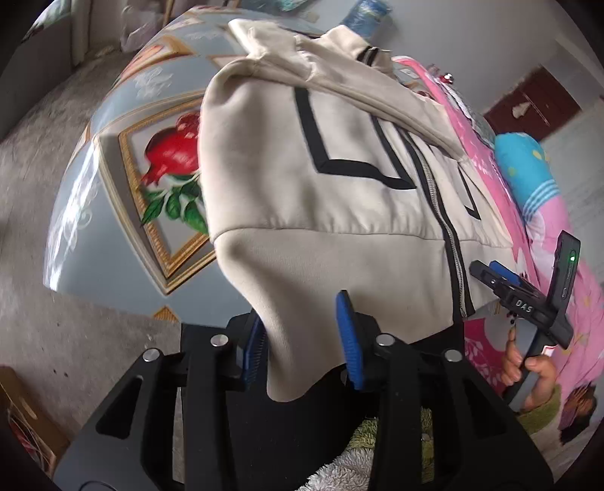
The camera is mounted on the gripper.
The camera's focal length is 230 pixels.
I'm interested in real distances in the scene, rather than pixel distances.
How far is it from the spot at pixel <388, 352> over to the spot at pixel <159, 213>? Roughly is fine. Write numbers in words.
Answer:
Thirteen centimetres.
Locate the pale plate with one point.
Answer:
Can't see any pale plate.
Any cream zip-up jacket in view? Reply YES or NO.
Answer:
YES.
